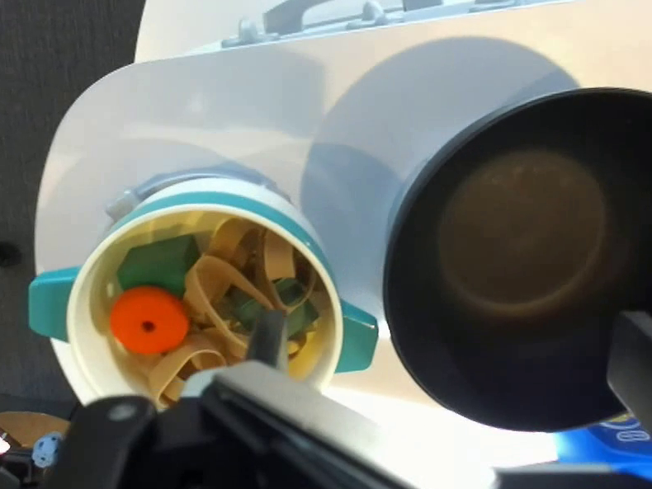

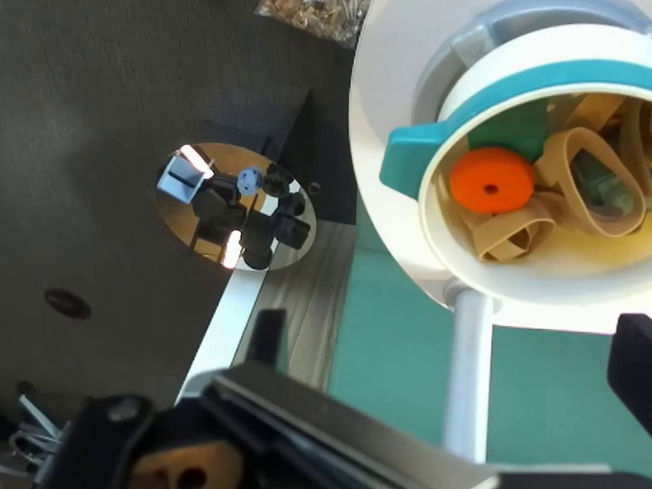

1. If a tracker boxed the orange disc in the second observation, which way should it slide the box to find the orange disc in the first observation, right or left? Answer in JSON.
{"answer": "left"}
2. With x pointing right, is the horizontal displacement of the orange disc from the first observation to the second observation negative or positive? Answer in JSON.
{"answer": "positive"}
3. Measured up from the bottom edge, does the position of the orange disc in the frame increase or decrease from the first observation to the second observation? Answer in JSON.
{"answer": "increase"}
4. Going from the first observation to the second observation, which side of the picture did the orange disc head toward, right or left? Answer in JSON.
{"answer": "right"}
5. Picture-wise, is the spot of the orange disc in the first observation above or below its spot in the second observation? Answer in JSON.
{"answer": "below"}
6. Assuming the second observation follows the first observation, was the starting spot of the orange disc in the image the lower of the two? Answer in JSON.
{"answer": "yes"}
